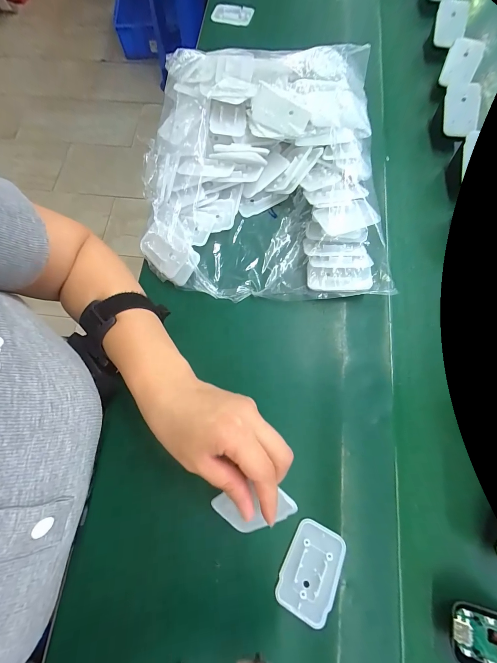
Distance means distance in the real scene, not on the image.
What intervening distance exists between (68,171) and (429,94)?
4.310 ft

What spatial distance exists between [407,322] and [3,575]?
37.9cm

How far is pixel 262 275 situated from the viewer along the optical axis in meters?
0.331

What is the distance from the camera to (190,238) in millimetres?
321

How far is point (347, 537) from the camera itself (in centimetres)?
25.3

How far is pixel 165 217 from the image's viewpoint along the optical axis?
33.0 centimetres

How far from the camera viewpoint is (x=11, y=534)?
0.148m

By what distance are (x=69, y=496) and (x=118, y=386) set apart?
0.360ft

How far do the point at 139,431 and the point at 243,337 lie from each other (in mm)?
147

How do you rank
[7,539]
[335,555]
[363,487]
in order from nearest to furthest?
[7,539] < [335,555] < [363,487]

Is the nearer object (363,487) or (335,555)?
(335,555)

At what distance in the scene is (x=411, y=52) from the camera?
454 mm

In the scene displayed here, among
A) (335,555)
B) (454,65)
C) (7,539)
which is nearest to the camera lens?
(7,539)

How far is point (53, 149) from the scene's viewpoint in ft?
3.758

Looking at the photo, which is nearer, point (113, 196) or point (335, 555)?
point (335, 555)

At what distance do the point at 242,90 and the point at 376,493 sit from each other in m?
0.454

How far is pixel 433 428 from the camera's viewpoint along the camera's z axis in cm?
29.0

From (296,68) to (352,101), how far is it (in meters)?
0.075

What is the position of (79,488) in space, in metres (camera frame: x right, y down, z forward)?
(-0.113, 0.105, 0.188)

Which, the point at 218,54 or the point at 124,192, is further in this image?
the point at 124,192

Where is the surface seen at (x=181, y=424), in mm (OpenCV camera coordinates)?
(-47, 65, 196)

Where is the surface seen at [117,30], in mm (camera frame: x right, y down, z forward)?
(-549, -1260, 1172)

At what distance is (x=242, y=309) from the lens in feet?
1.061
